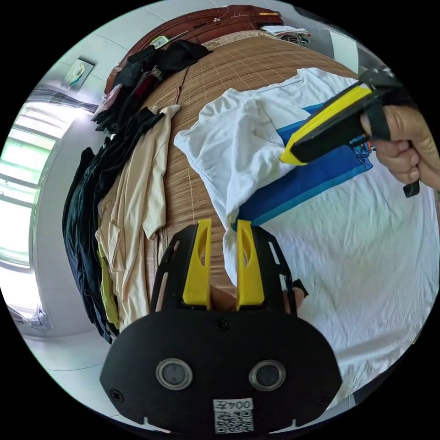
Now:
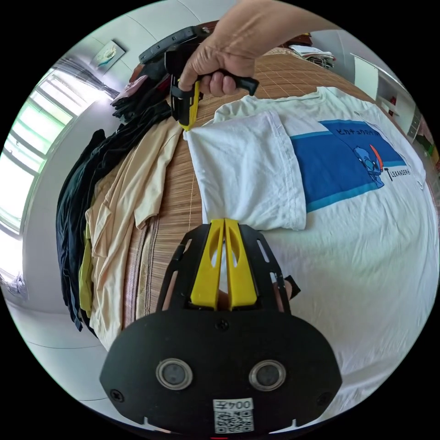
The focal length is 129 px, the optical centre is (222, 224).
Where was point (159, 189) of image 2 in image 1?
[161, 201]
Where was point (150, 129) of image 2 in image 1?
[138, 141]
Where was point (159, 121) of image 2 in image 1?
[145, 131]
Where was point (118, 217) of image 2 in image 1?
[127, 232]
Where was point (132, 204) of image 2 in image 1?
[138, 218]
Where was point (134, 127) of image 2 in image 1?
[121, 140]
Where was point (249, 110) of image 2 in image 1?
[232, 106]
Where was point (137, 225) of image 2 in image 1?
[148, 237]
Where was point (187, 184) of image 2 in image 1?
[186, 192]
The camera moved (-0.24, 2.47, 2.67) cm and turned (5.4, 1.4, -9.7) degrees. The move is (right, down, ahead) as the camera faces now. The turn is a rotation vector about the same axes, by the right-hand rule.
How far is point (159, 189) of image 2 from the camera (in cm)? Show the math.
Same point in image 1: (161, 201)
Lens distortion: too large to triangulate
Estimated depth ≈ 27.1 cm
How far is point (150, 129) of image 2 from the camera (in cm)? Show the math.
Same point in image 1: (138, 141)
Lens distortion: too large to triangulate
Estimated depth ≈ 31.5 cm
